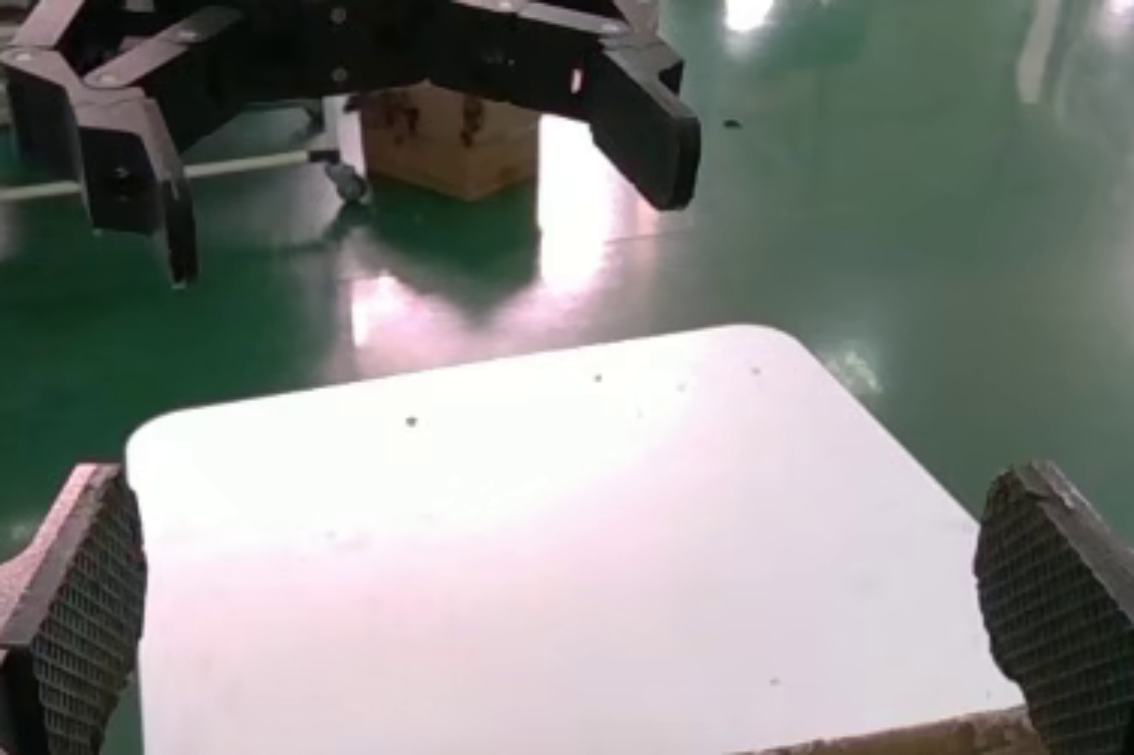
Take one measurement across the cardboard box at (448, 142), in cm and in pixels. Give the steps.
Actual size ≈ 43.3 cm
Edges: (363, 120), (538, 166)
Size in the image = √((538 - 363)² + (166 - 120)²) = 181 px
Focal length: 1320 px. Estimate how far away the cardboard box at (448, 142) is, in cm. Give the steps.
Distance = focal length × actual size / size in the image = 1320 × 43.3 / 181 = 315.8 cm
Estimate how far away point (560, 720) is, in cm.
77.8
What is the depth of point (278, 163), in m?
3.197
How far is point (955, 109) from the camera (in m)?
3.561
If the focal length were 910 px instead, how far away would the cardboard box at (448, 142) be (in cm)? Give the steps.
Distance = focal length × actual size / size in the image = 910 × 43.3 / 181 = 217.7 cm
